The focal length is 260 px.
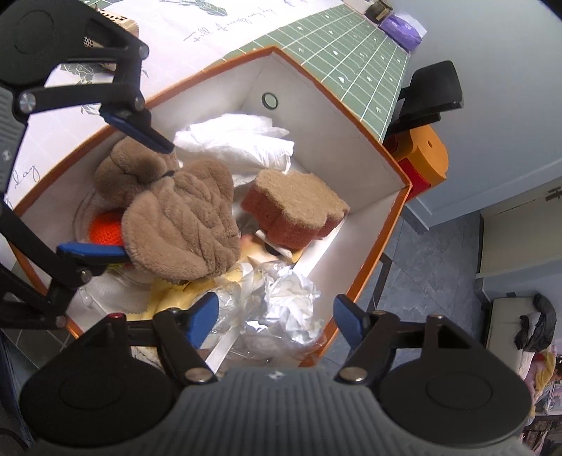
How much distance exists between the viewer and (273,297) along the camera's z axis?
0.427ft

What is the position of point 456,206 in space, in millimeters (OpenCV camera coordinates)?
(1021, -174, 1238)

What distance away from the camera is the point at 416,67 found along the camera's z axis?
0.79m

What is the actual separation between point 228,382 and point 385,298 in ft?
4.69

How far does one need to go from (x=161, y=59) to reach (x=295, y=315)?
0.38 m

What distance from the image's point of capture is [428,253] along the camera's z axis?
1568 mm

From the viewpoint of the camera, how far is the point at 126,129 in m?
0.11

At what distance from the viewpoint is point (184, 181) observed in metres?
0.18

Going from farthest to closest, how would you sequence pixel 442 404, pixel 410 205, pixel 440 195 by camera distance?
pixel 410 205
pixel 440 195
pixel 442 404

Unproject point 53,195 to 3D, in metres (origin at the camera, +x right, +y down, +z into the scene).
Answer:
(-0.152, -0.028, 0.128)

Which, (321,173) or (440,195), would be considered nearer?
(321,173)

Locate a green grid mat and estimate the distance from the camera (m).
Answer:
(344,60), 0.472 m

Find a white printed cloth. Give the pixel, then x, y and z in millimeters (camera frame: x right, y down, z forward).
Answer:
(196, 31), at (-138, -350, 330)

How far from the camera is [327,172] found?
0.32 meters

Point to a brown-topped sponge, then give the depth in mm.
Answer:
[299,206], 223 mm

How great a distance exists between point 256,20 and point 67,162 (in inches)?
19.21

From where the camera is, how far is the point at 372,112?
444 millimetres

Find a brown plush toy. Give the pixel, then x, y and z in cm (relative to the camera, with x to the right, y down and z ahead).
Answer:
(183, 224), at (-6.1, -0.8, 16.3)

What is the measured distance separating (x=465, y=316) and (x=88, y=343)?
7.665 feet

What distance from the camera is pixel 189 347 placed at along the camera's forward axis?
0.07 metres

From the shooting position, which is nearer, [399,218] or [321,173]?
[321,173]

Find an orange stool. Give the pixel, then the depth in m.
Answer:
(427, 154), 0.836 m

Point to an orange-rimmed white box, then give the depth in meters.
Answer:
(354, 146), 0.262 meters
